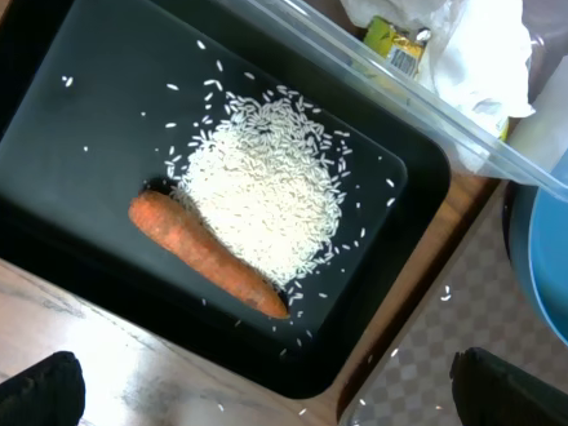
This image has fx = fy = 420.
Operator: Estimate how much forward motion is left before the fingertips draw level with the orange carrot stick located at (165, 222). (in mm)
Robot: 158 millimeters
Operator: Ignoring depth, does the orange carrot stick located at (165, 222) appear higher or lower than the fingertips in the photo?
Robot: Higher
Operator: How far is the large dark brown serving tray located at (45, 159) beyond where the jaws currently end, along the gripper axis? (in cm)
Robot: 18.8 centimeters
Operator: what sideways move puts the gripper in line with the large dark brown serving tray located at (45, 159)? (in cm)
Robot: 14.1 centimeters to the left
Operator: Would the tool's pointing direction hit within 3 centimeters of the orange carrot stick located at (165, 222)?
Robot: No
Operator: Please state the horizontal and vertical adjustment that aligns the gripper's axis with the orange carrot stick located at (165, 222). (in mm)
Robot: 60 millimeters to the left, 39 millimeters down
